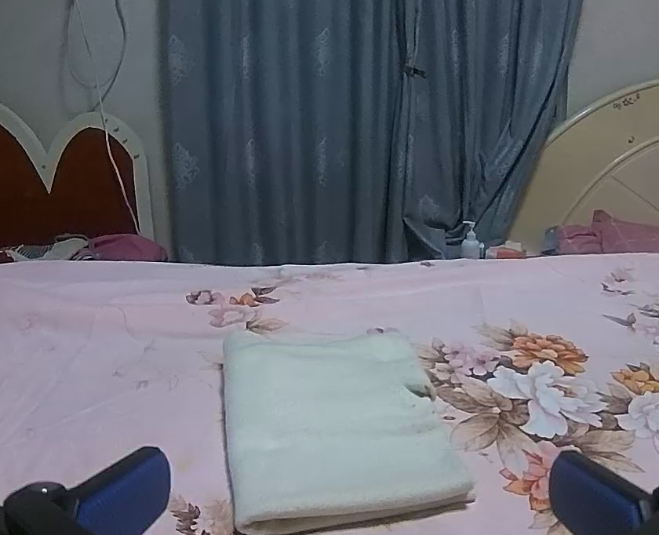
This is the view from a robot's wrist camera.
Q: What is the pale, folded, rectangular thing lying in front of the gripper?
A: It is a folded cloth that looks like a towel.
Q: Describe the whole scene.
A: A bedroom is seen from a gripper whose two dark blue-padded fingers show at the bottom corners. A pale folded cloth lies on a pink surface printed with flowers. Behind it are a patterned curtain, two headboards and a few small items.
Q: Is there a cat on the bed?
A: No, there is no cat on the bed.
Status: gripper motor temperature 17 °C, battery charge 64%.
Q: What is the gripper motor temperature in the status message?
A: 17 °C
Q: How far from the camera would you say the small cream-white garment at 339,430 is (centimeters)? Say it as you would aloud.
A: forty-four centimetres
